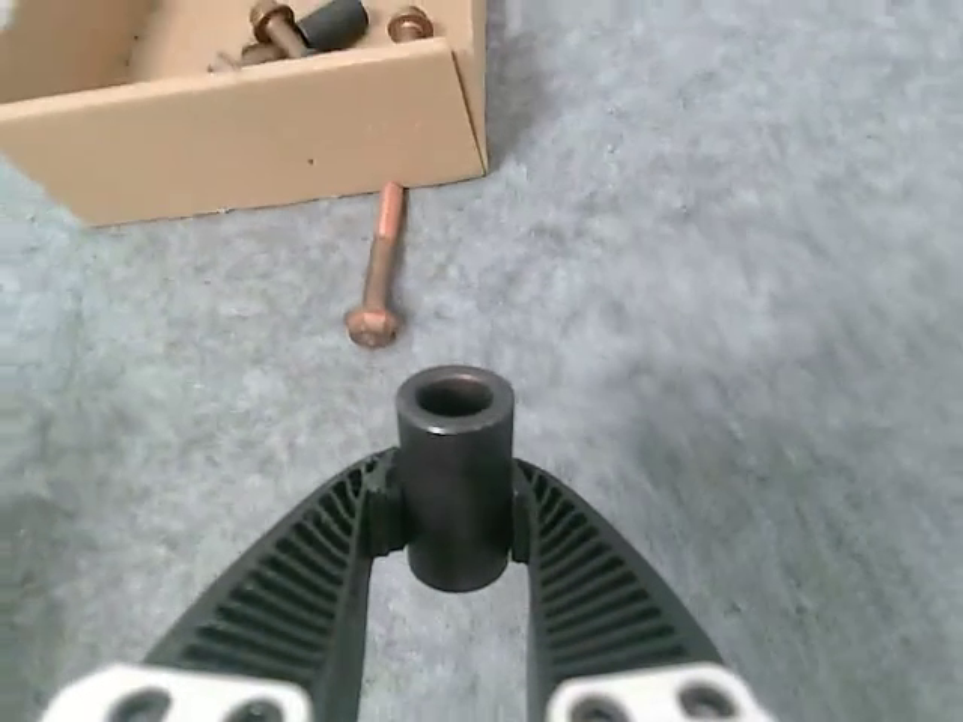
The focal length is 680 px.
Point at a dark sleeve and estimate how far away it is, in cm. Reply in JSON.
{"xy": [453, 468], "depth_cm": 11.3}
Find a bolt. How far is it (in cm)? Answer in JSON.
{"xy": [373, 271], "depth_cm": 26.2}
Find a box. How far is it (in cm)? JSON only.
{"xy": [227, 127], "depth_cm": 25.5}
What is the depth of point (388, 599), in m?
0.221
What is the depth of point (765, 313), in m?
0.240
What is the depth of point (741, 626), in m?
0.201
